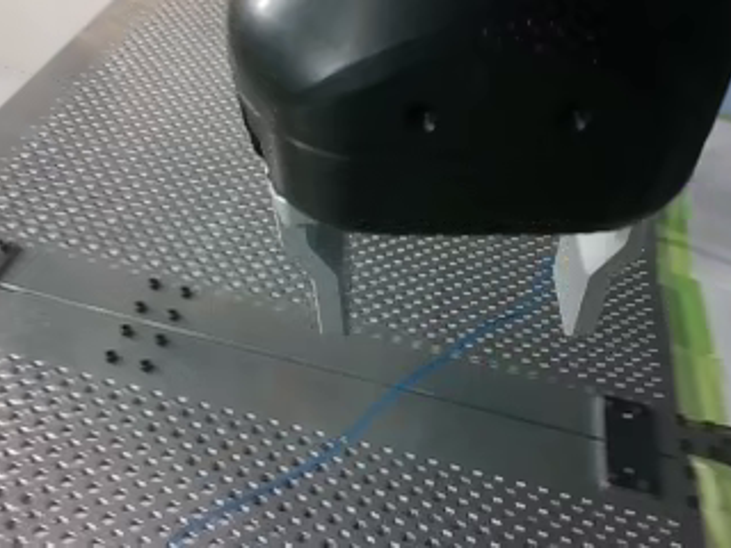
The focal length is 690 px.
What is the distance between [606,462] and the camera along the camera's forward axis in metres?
0.61

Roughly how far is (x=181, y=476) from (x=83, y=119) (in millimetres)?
467

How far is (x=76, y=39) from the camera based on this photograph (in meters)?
0.93

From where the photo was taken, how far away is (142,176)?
77.2cm

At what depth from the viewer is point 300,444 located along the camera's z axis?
0.58 m

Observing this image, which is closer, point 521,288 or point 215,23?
point 521,288

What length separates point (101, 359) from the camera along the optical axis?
0.60 m

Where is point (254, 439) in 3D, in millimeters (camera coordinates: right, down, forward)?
(-91, 137, 575)

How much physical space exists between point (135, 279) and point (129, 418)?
0.503 ft

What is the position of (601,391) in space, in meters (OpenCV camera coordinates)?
(0.235, 0.117, 0.676)

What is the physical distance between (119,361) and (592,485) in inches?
16.72

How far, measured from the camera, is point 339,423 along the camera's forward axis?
1.966ft

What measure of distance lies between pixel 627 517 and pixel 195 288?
0.44 m

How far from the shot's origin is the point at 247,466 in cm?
55.8

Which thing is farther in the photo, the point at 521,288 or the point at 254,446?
the point at 521,288

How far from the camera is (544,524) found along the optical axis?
56.6 centimetres

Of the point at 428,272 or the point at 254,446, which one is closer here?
the point at 254,446
